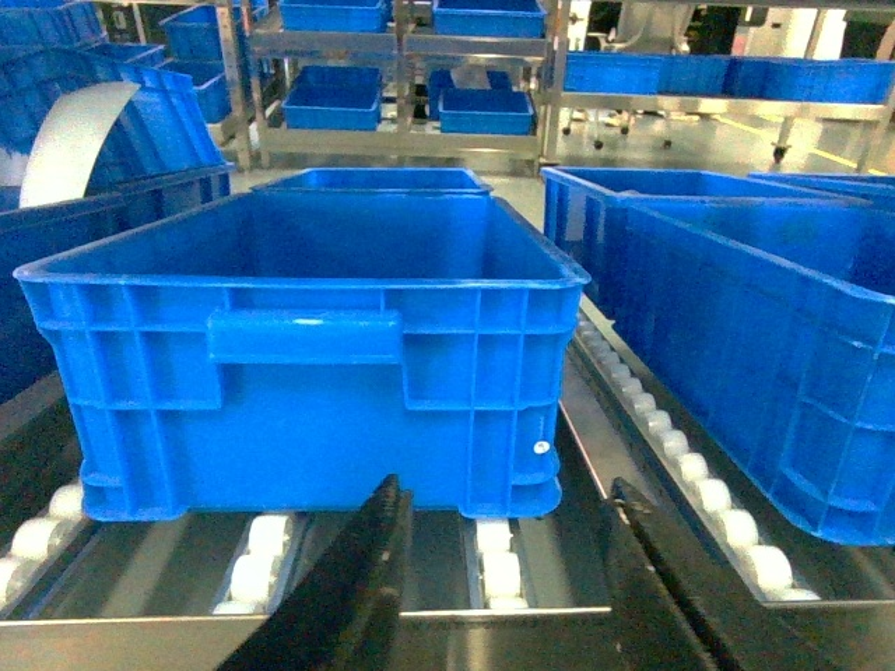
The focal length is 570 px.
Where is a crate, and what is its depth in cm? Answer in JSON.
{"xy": [301, 364], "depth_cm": 32.4}
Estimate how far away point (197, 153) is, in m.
0.95
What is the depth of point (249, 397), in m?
0.33
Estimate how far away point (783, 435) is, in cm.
38.3
